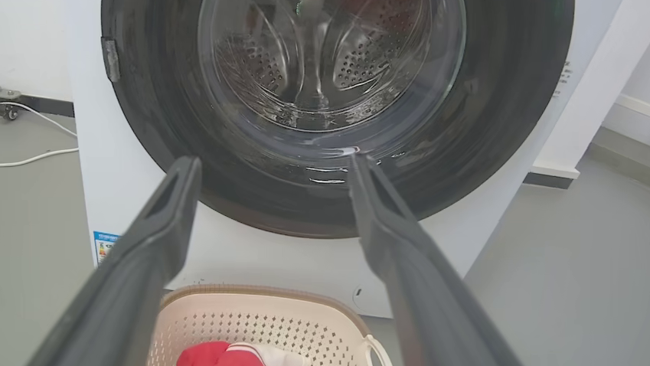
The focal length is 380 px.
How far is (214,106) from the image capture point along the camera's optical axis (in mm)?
451

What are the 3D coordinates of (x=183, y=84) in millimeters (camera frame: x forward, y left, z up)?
(410, 165, 114)

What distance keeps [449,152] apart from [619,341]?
66.7 cm

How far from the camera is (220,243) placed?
0.57 metres

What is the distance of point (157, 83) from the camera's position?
0.39 meters

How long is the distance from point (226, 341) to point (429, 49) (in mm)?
496

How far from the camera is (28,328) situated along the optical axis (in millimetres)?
553

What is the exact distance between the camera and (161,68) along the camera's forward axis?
38.8 cm

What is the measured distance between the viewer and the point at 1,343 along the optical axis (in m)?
0.52

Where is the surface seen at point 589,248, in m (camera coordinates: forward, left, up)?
(1.063, -0.693, -0.170)

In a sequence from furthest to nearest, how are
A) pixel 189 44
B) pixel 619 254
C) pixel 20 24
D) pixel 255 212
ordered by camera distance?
pixel 619 254
pixel 20 24
pixel 255 212
pixel 189 44

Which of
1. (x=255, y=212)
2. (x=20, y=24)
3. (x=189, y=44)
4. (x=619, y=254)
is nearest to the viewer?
(x=189, y=44)

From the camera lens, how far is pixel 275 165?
48.1 cm

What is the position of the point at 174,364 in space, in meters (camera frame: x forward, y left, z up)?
(0.527, 0.213, -0.256)

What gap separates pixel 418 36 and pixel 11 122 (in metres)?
1.13

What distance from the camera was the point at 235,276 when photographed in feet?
2.02

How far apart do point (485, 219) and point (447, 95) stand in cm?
21.4

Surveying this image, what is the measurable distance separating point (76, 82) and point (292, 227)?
12.90 inches

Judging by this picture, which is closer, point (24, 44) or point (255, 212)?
point (255, 212)

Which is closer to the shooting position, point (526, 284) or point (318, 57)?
point (318, 57)

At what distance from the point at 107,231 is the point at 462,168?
20.28 inches

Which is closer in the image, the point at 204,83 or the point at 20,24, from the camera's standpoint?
the point at 204,83

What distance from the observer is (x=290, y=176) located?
0.48m
